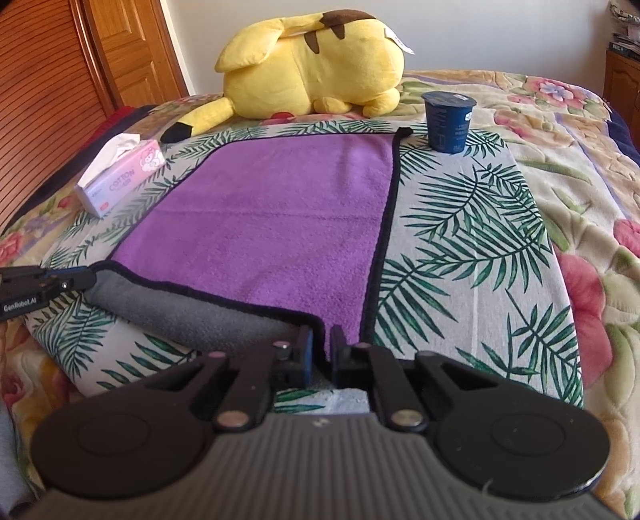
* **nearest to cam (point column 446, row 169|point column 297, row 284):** point column 297, row 284
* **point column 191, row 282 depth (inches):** 9.1
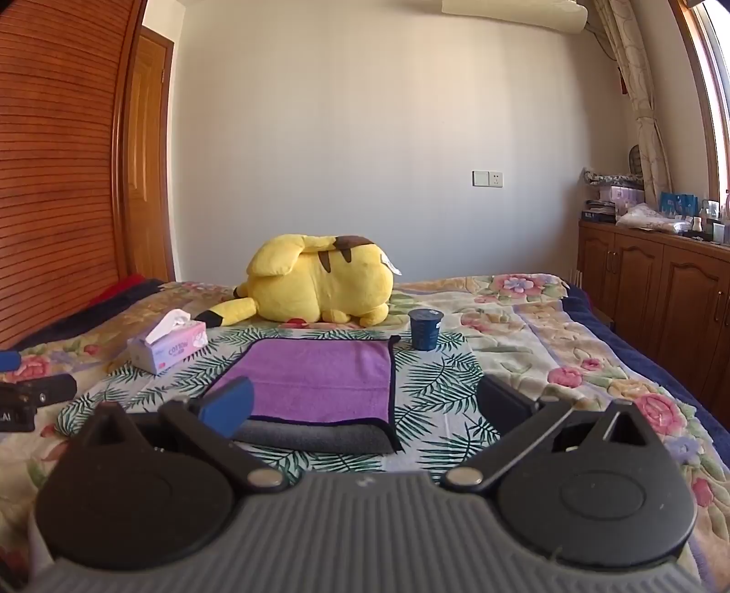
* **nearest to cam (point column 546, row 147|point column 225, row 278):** point column 546, row 147
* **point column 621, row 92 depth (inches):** 54.2
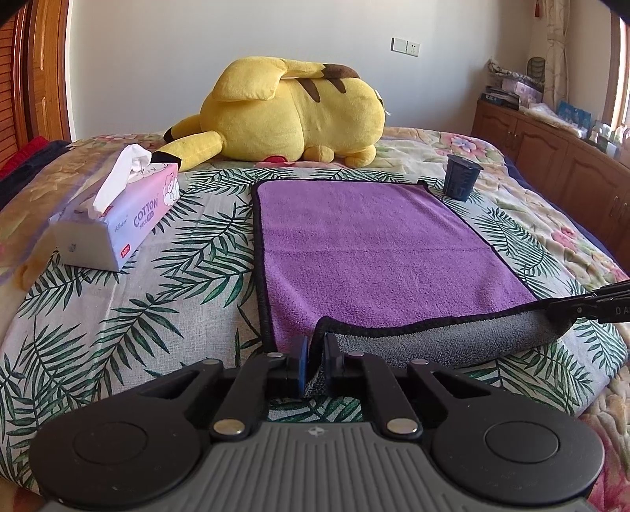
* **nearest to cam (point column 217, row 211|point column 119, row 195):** point column 119, row 195
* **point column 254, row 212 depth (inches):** 12.8
